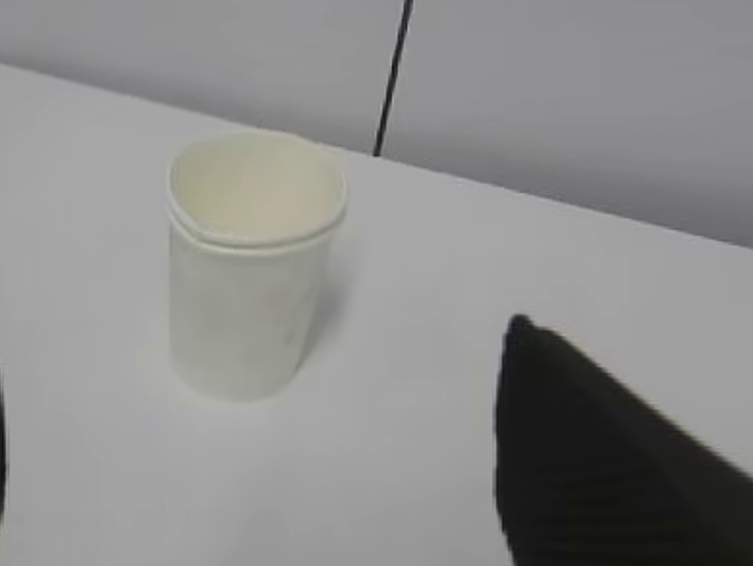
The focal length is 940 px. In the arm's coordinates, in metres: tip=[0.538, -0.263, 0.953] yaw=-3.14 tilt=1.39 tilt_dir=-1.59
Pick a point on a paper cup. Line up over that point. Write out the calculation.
Paper cup: at (253, 196)
Spot straight below the gripper: below the image
Error right in the image ~ 0.022 m
Error up in the image ~ 0.232 m
Image right, in the arm's axes = (cos(yaw), sin(yaw)) = (cos(-3.14), sin(-3.14)) = (-1.000, -0.002)
Image up, in the arm's axes = (-sin(yaw), cos(yaw)) = (0.002, -1.000)
Move = error right * image right + error up * image up = 0.022 * (-1.000, -0.002) + 0.232 * (0.002, -1.000) = (-0.022, -0.232) m
Goal = tip + move = (0.538, -0.263) + (-0.022, -0.232) = (0.516, -0.495) m
Length of the move = sqrt((-0.022)**2 + (-0.232)**2) = 0.233 m
Lined up to begin with (within 0.02 m)? 0.233 >= 0.02, so no
